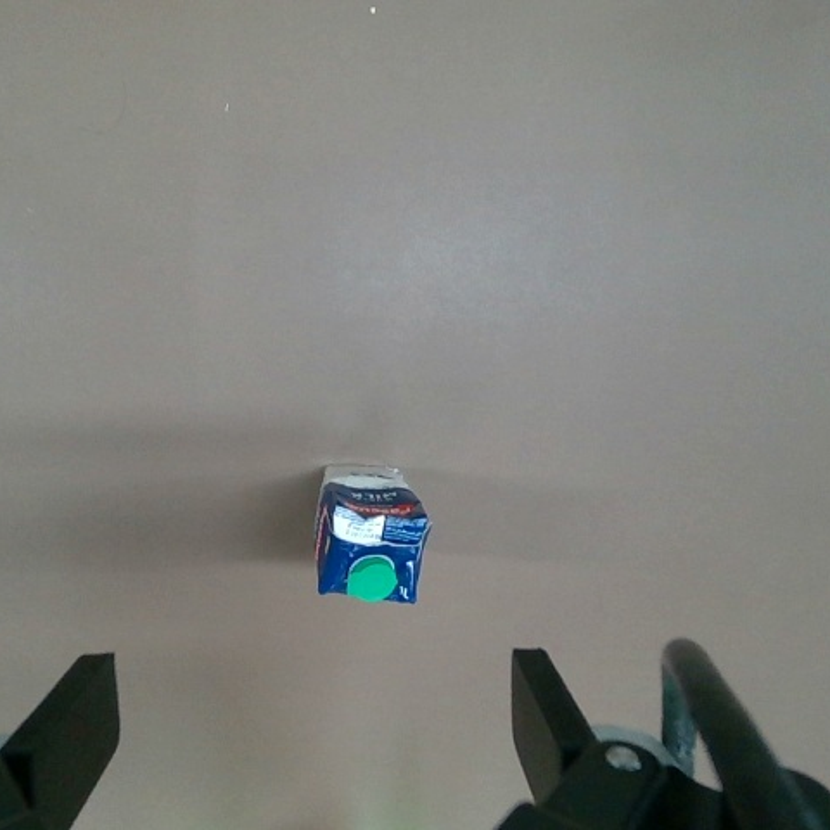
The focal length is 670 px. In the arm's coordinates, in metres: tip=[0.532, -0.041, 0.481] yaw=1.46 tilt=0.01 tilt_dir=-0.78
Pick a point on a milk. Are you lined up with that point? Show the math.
Milk: at (372, 557)
Where the gripper would land: (344, 418)
Error right in the picture ≈ 0.021 m
Error up in the picture ≈ -0.070 m
Picture right, in the arm's axes = (cos(yaw), sin(yaw)) = (cos(1.46), sin(1.46)) = (0.111, 0.994)
Picture up, in the arm's axes = (-sin(yaw), cos(yaw)) = (-0.994, 0.111)
Move = error right · picture right + error up · picture up = 0.021 · (0.111, 0.994) + (-0.070) · (-0.994, 0.111) = (0.072, 0.013) m
New position = tip + move = (0.532, -0.041) + (0.072, 0.013) = (0.604, -0.028) m
Distance to move = √(0.072² + 0.013²) = 0.073 m
Lined up (within 0.02 m)? 0.073 ≥ 0.02, so no
